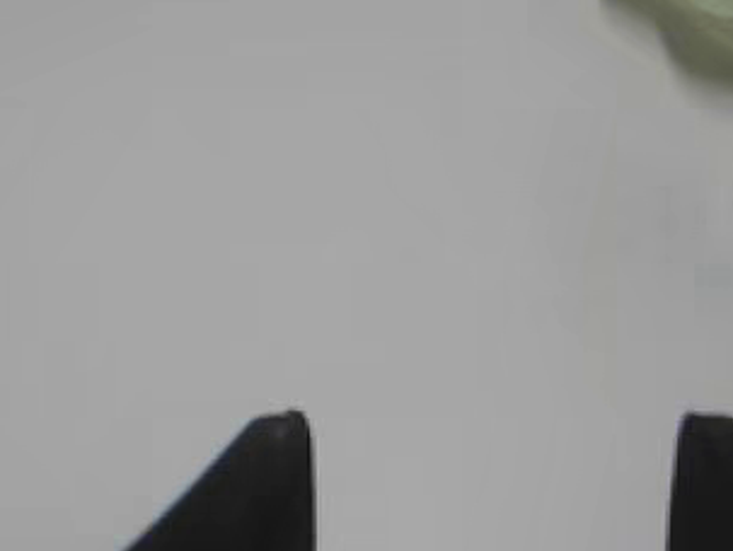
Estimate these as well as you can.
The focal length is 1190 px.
> Is point (257, 37) further away from the camera than point (61, 320)? (yes/no)
Yes.
> Does point (593, 196) lie beyond 84 centimetres of the camera? (yes/no)
No.
> How far is point (257, 37) away from point (146, 51)? A rough figure will do. Write numbers in words.
Five centimetres.
> What depth would a depth sensor at the camera report for point (146, 51)? A rough figure will do. Write numbers in words.
Fifty-four centimetres.
> How far is point (576, 54) from where the picture was taken? A rough figure will do. Write numbers in words.
Fifty-three centimetres.
